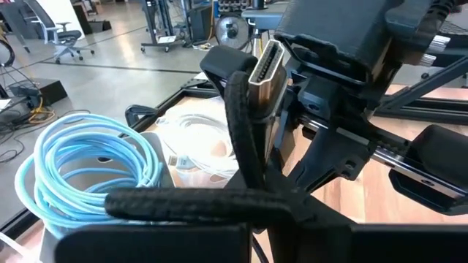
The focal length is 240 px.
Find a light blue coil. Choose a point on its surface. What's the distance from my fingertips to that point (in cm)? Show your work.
Where the fingertips would meet: at (258, 175), depth ≈ 11.0 cm
Light blue coil: at (69, 207), depth ≈ 23.5 cm
Forward = object depth - fingertip depth = 23.5 - 11.0 = 12.5 cm
Right of the fingertips ≈ -17.8 cm
Down from the fingertips ≈ 5.5 cm
Straight-line distance = sqrt(forward^2 + right^2 + down^2) = sqrt(12.5^2 + (-17.8)^2 + 5.5^2) = 22.4 cm
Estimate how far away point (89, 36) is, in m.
5.37
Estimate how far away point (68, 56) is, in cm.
465.9
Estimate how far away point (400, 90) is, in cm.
52.2
